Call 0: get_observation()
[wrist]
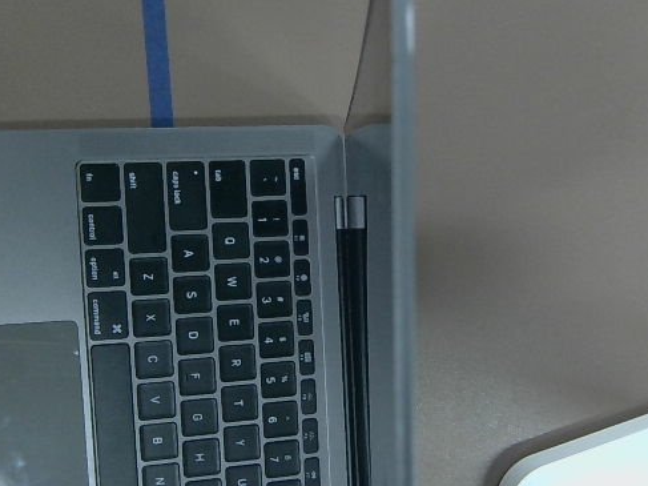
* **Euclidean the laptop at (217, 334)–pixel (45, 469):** 10 centimetres
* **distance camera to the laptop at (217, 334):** 30 centimetres
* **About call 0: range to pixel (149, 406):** 30 centimetres
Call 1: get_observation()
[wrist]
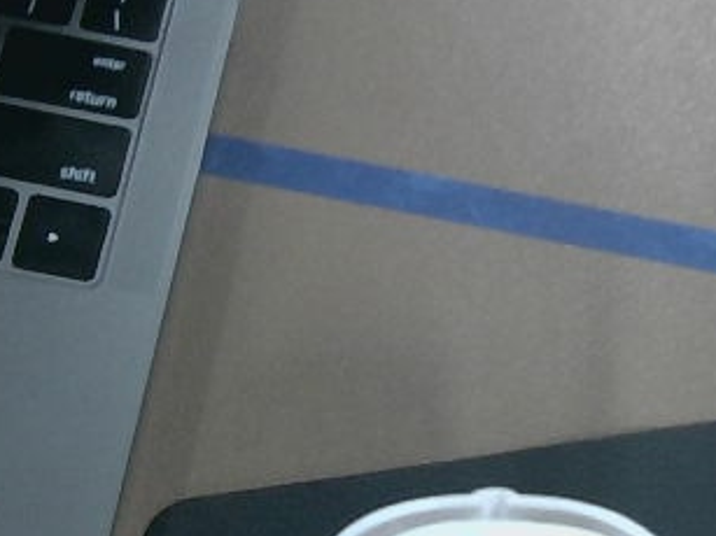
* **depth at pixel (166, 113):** 24 centimetres
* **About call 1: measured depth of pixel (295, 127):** 25 centimetres
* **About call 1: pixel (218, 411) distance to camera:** 22 centimetres
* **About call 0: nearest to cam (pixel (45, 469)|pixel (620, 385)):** pixel (45, 469)
